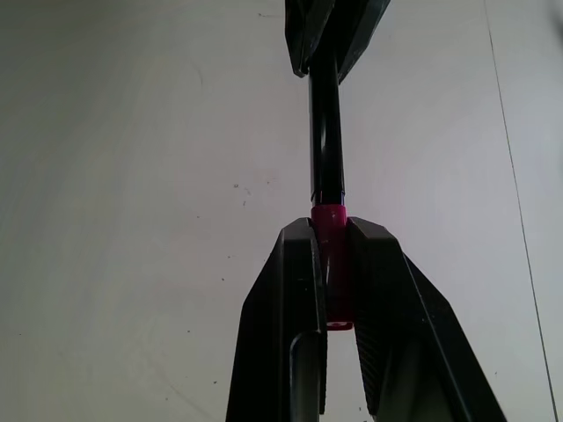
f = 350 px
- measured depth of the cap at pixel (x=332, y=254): 0.088 m.
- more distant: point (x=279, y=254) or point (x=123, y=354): Point (x=123, y=354).
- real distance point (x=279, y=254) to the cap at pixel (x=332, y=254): 0.020 m.
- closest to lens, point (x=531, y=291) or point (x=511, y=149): Point (x=531, y=291).
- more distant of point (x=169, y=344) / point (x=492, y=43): Point (x=492, y=43).
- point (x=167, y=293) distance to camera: 0.155 m.
